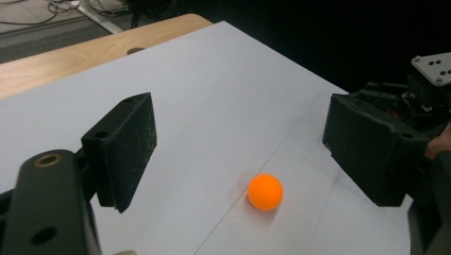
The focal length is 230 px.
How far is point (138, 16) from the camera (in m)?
1.90
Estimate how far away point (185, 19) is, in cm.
60.3
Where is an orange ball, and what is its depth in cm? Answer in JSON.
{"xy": [265, 189], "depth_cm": 24.9}
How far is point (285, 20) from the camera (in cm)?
108.4
